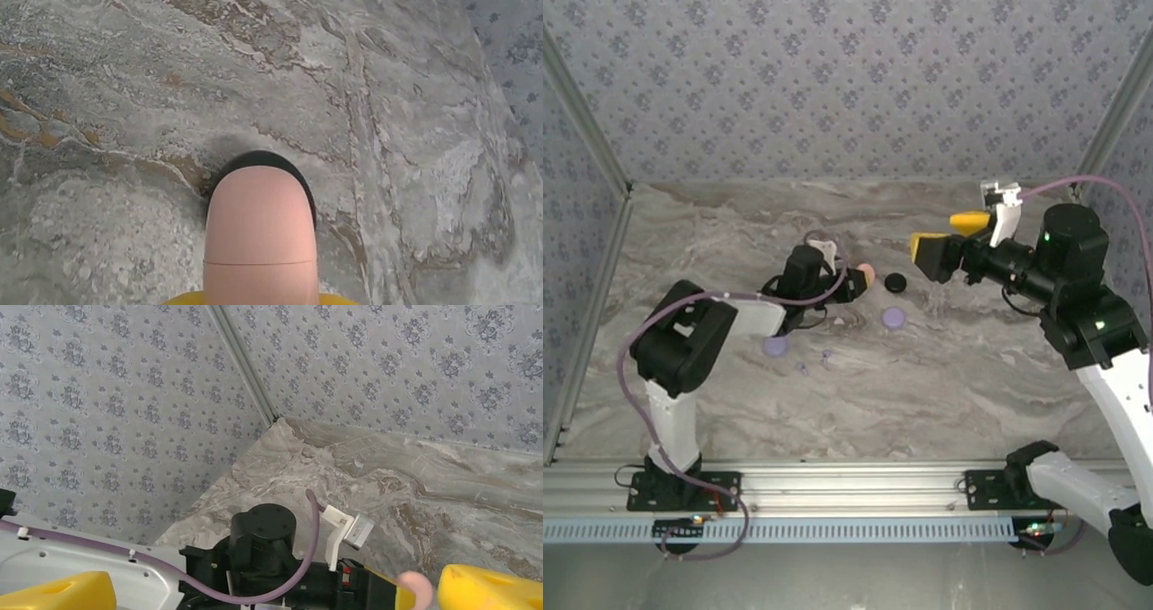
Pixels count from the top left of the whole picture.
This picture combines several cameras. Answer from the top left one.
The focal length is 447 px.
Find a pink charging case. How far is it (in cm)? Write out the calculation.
Location: (261, 303)
Edge pixels: (203, 286), (319, 286)
Span in pixels = 319 - 203 = 116 px
Physical span ≈ 1.9 cm
Depth = focal length × physical span / span in pixels = 447 × 1.9 / 116 = 7.3 cm
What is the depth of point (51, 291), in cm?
13.1
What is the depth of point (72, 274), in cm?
13.6
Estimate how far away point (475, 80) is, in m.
0.468
